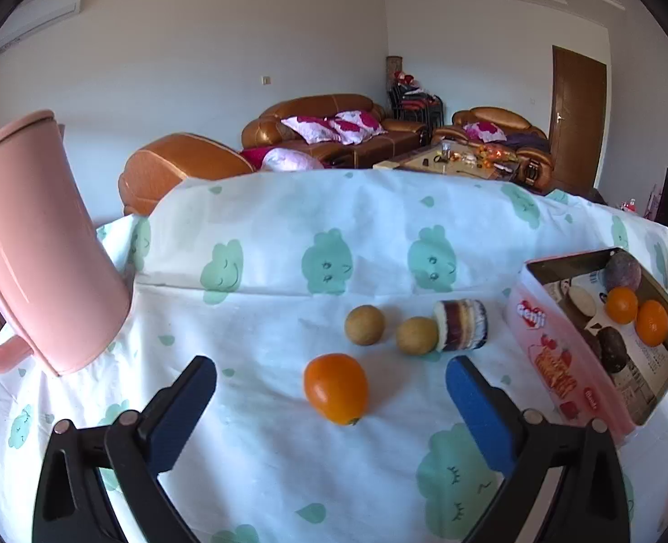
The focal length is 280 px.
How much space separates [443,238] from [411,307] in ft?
0.25

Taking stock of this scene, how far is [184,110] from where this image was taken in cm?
172.1

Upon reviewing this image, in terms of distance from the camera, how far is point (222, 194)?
25.7 centimetres

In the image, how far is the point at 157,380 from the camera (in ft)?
0.48

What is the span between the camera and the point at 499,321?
18.6cm

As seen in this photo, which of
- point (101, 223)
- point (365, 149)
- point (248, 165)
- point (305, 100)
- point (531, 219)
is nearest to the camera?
point (531, 219)

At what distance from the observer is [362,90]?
3.25 metres

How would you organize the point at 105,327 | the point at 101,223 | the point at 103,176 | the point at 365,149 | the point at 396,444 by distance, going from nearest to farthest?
the point at 396,444, the point at 105,327, the point at 103,176, the point at 101,223, the point at 365,149

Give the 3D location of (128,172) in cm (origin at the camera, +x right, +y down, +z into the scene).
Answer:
(-110.8, -54.6, 113.2)

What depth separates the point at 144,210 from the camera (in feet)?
4.11

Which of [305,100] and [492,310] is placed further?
[305,100]

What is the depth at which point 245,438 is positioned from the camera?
0.418 ft

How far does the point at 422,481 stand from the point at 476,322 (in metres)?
0.10

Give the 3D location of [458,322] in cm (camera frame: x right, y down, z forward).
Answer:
(7.5, 3.0, 15.3)

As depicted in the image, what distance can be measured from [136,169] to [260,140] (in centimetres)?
128.8

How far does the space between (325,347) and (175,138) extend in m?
1.25

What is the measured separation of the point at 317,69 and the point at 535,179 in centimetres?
277.6

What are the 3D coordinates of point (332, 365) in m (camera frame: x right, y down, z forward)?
(-0.001, 0.048, 0.137)

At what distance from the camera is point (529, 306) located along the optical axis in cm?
15.7

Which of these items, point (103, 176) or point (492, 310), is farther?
point (103, 176)

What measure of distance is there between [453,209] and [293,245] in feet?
0.49

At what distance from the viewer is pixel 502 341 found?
0.17 metres

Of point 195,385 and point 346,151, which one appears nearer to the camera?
point 195,385
